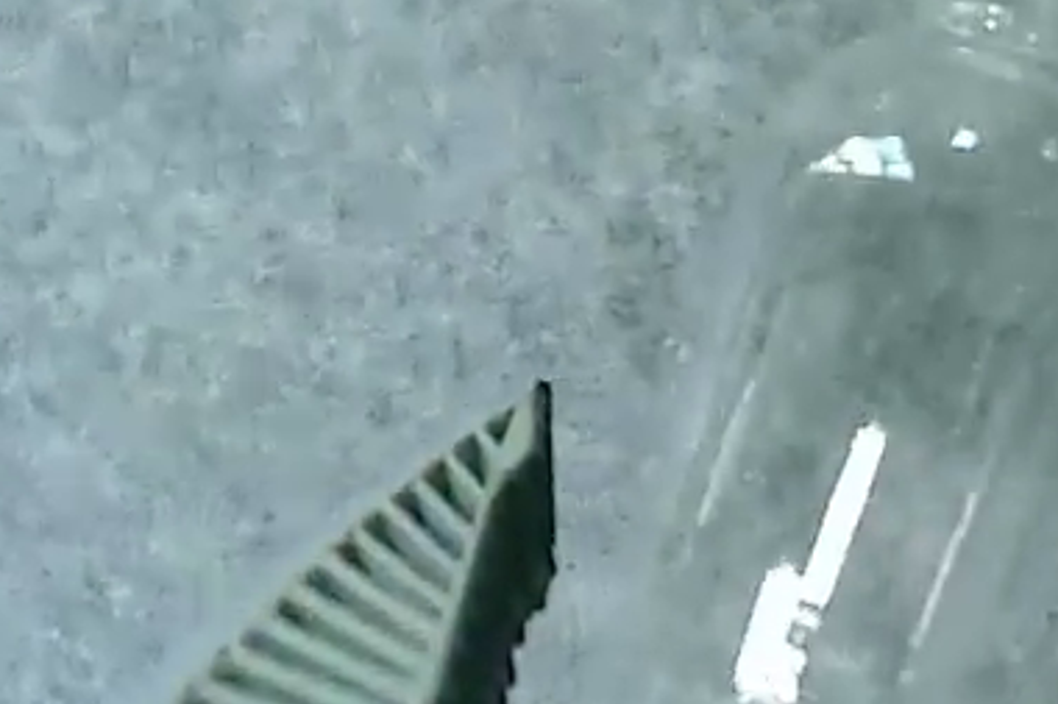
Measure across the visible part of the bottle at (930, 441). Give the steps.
Actual span ≈ 4.4 cm
Edges: (711, 391), (1053, 469)
Apparent span = sqrt((1053 - 711)^2 + (469 - 391)^2) = 351 px
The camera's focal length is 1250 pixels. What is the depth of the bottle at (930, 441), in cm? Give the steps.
Distance from the camera = focal length * actual span / apparent span = 1250 * 4.4 / 351 = 15.7 cm
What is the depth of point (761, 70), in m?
0.161
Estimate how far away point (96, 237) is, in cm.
18.6
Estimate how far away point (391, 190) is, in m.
0.174
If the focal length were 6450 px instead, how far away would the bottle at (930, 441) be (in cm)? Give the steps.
Distance from the camera = focal length * actual span / apparent span = 6450 * 4.4 / 351 = 80.9 cm
